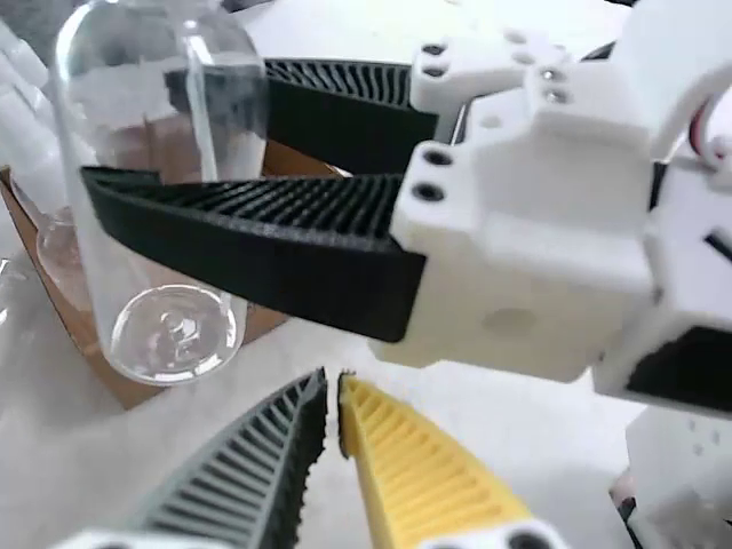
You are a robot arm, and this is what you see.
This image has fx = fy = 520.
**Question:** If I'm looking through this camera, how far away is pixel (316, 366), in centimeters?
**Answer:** I'd say 28.4 cm.

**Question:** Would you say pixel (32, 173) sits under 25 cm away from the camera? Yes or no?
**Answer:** yes

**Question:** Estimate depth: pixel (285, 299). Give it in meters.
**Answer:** Looks like 0.091 m.

